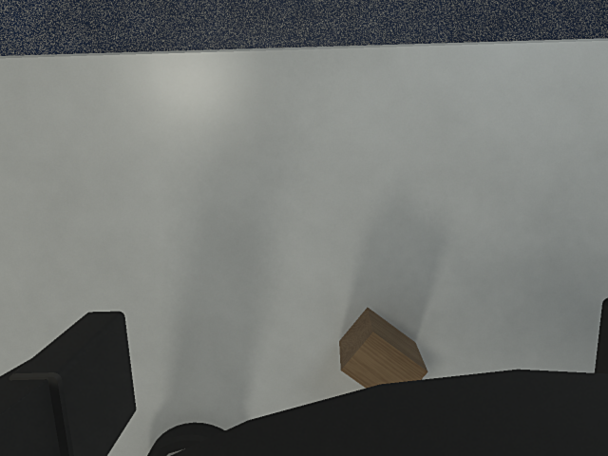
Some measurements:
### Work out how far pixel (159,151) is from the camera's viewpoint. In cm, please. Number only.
36.9

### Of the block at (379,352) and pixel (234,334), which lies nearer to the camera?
block at (379,352)

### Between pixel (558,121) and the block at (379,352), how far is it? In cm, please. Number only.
22.3

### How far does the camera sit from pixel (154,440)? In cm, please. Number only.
41.9

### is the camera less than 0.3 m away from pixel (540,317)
no

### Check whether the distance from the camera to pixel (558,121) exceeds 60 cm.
no

